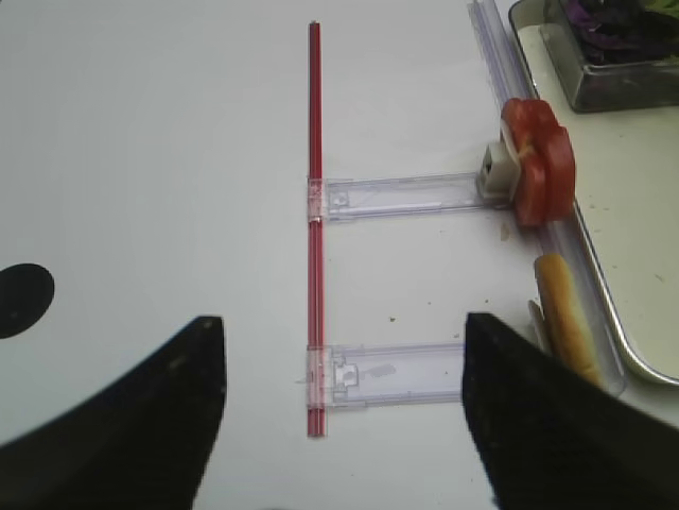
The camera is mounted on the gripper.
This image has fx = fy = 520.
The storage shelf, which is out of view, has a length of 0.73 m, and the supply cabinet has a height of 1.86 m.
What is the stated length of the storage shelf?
The stated length of the storage shelf is 0.73 m.

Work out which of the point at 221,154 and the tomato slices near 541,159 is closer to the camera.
The tomato slices near 541,159

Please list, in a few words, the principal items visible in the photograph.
Red rods, clear plastic rails, red slices, orange-brown item, tray, clear container, black disc

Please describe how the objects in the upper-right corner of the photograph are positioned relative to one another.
A clear container of dark purple and green leafy contents is on a pale, metal-rimmed tray.

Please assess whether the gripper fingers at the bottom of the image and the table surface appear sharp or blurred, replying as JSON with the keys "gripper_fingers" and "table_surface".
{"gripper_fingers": "blurred", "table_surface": "sharp"}

